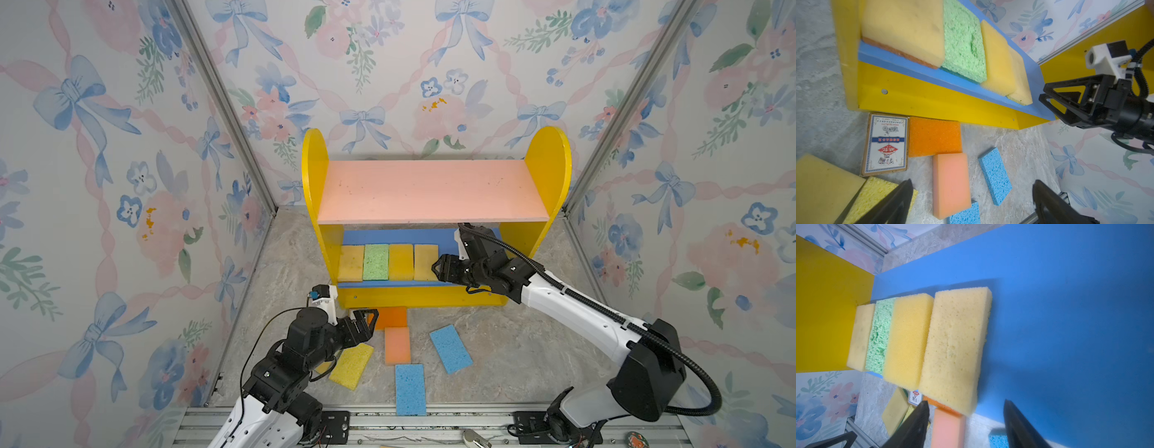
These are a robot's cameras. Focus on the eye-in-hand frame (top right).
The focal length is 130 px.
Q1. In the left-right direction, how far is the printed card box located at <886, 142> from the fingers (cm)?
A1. left: 13.6

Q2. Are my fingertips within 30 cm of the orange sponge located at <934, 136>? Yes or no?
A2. Yes

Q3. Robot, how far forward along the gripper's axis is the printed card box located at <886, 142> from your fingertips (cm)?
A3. 10.2

